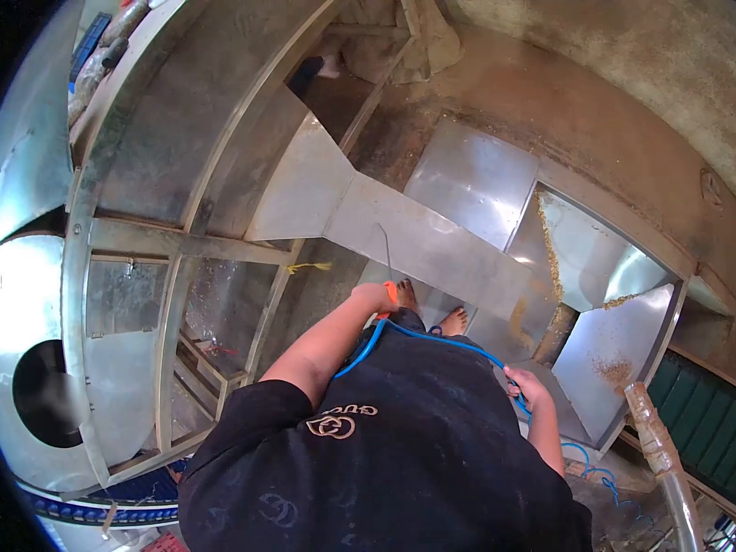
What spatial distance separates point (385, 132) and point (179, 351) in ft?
5.301

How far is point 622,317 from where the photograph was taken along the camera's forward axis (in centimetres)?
114.3

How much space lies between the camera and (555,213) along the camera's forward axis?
122.3 centimetres

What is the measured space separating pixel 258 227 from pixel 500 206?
1.047m

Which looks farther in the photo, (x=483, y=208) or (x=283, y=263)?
(x=483, y=208)

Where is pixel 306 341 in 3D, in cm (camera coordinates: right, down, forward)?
(-9.5, 10.0, 42.1)

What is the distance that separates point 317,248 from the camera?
1.529 metres

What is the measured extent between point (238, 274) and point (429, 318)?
3.774ft

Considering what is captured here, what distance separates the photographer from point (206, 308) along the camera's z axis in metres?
1.663

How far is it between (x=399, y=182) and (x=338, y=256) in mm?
489

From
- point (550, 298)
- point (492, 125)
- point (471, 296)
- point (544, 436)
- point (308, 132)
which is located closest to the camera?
point (544, 436)

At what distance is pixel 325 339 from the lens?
436mm

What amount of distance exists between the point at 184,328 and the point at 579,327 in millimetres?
2263

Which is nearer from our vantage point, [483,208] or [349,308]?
[349,308]

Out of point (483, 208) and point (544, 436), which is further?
point (483, 208)

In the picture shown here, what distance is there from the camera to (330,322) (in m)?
0.470

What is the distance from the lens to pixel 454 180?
1.272 meters

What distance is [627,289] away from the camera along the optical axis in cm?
110.3

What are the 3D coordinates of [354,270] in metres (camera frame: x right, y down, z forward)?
(-0.065, -0.029, 1.419)

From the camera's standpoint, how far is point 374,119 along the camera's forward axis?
4.639ft

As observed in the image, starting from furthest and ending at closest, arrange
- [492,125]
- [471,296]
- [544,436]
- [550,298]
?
[550,298] > [492,125] > [471,296] > [544,436]

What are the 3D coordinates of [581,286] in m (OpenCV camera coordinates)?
(1.205, 0.057, 1.273)

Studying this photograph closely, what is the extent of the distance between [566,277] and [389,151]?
1216 mm
